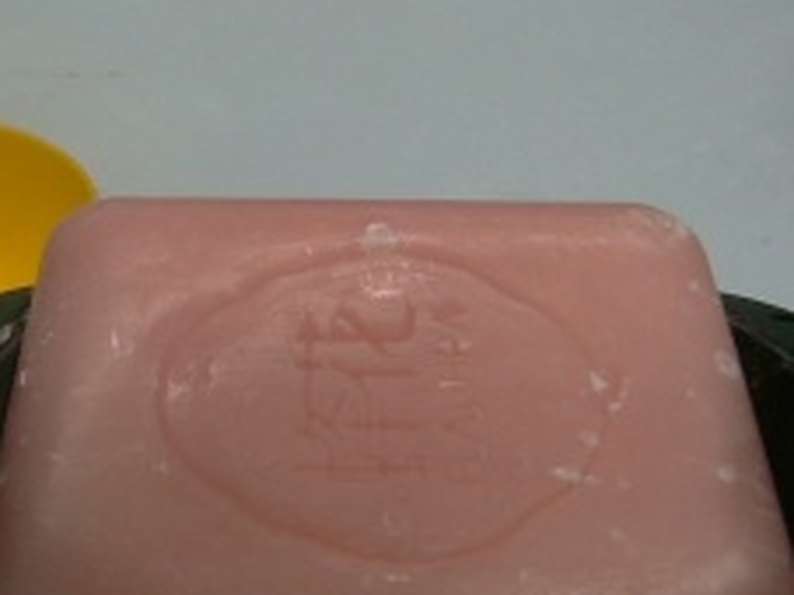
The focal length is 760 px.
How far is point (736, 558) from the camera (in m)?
0.064
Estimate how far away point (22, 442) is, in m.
0.071
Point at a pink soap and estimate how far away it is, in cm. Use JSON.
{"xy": [386, 470], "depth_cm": 6.7}
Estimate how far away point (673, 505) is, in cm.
6.6
